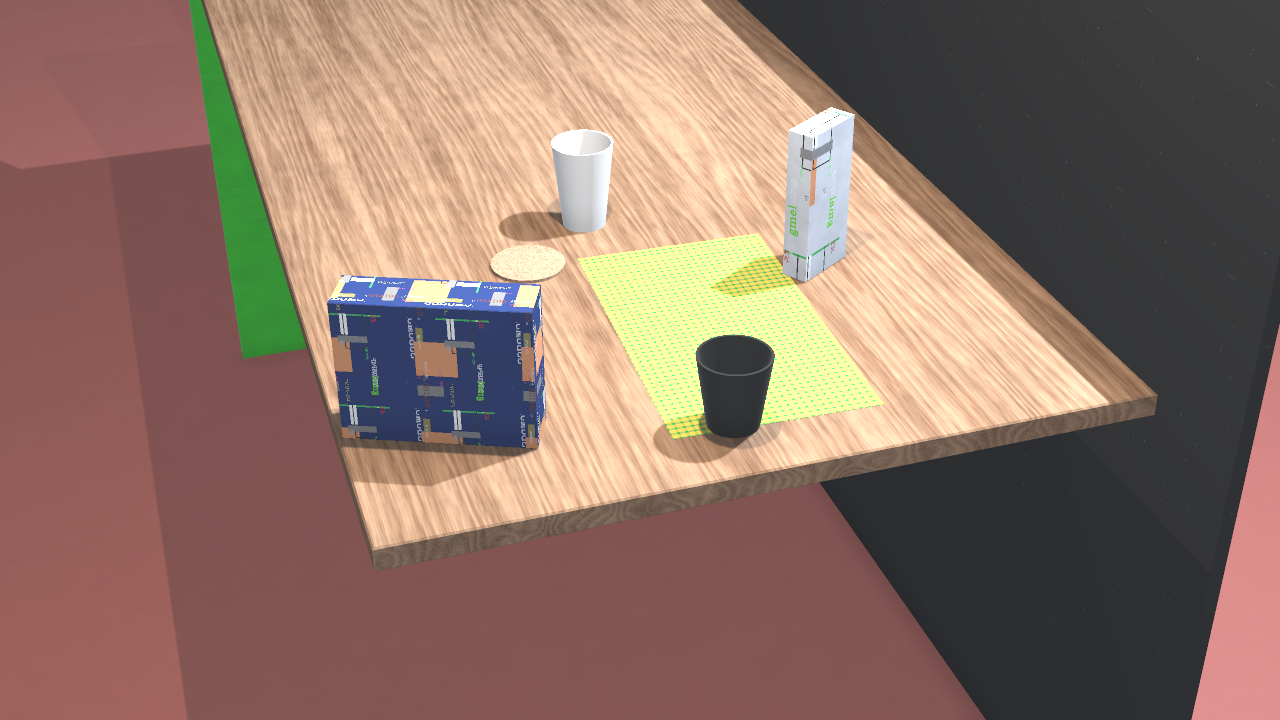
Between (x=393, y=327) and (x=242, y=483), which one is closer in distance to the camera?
(x=393, y=327)

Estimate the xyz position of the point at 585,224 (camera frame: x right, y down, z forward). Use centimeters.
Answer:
(-7.0, -17.4, 220.6)

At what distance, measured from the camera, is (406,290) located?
1752mm

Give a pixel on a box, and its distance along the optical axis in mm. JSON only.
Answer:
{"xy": [439, 360], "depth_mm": 1755}

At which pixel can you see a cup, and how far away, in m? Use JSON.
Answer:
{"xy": [583, 177], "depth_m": 2.163}

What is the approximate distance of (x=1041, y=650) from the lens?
2.508m

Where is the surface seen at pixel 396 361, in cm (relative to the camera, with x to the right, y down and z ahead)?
(-25.0, 0.2, 176.1)

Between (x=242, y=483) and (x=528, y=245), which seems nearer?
(x=528, y=245)

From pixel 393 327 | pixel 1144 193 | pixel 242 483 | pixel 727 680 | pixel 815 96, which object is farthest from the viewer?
pixel 242 483

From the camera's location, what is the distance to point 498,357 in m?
1.745

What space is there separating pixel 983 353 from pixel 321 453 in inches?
69.06

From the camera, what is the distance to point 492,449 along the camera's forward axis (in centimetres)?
180.1

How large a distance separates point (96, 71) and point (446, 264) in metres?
3.278

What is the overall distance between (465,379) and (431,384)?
0.037 metres

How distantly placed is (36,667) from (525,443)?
1438 mm

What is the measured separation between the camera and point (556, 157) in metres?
2.165

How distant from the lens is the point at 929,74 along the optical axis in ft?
8.337

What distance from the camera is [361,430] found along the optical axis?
71.33 inches

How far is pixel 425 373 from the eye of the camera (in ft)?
5.790
